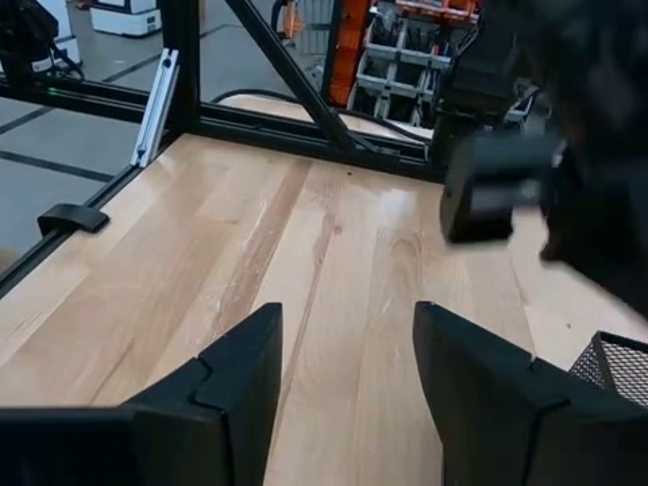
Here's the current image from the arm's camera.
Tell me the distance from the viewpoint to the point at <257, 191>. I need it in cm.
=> ~50.2 cm
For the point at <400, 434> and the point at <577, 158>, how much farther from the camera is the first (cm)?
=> ~13.1 cm
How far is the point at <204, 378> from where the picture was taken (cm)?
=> ~6.6 cm
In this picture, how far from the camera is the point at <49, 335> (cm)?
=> ~30.2 cm
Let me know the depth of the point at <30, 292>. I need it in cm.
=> ~33.1 cm
